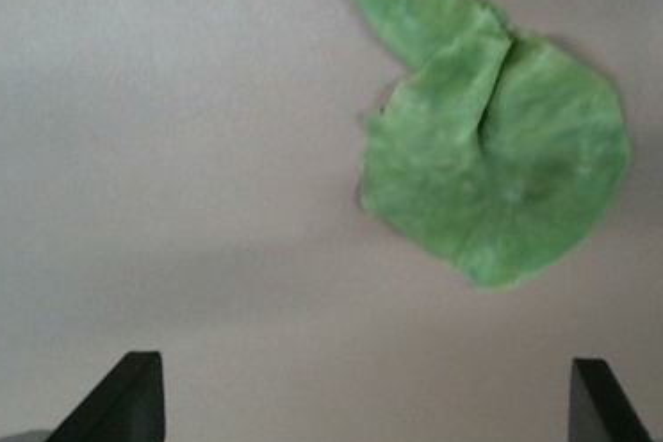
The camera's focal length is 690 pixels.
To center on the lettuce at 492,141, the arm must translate right.
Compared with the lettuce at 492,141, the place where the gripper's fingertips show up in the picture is lower.
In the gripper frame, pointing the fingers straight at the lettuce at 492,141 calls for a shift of 0.04 meters right and 0.05 meters up.
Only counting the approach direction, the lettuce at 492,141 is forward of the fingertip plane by 0.12 meters.
